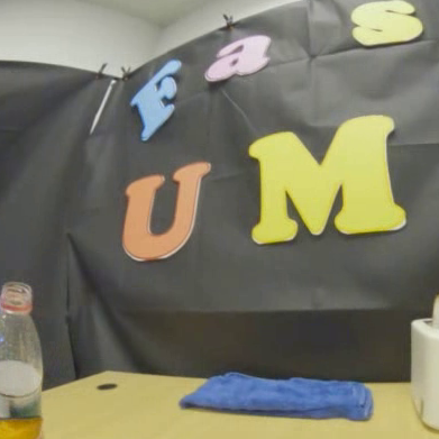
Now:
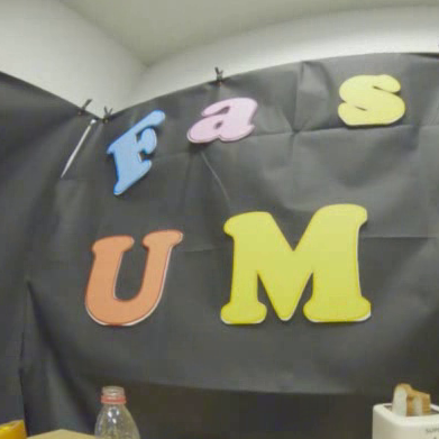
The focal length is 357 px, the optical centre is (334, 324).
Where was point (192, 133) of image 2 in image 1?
[209, 73]
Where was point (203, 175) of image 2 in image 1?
[225, 108]
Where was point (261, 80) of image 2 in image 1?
[271, 18]
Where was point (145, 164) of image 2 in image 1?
[168, 108]
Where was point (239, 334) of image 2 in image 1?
[272, 253]
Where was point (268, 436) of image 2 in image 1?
[306, 359]
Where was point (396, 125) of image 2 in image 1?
[416, 41]
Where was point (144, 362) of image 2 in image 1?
[180, 291]
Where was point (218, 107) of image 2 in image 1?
[232, 47]
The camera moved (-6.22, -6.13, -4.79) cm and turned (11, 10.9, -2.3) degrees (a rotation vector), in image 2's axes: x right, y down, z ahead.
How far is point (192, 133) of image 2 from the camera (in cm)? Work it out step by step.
In image 1: (209, 73)
Lens distortion: too large to triangulate
Depth by eye ≈ 94.0 cm
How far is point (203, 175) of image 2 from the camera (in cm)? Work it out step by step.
In image 1: (225, 108)
Lens distortion: too large to triangulate
Depth by eye ≈ 89.5 cm
